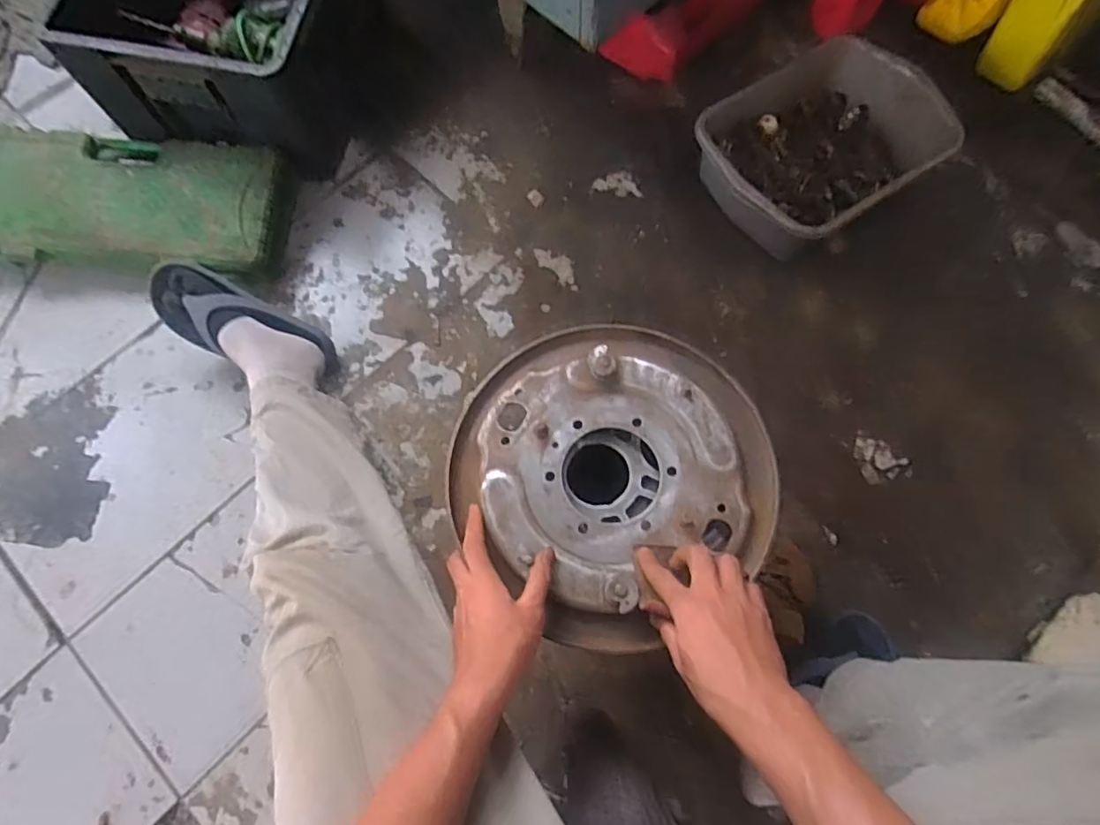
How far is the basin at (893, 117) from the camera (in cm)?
90.5
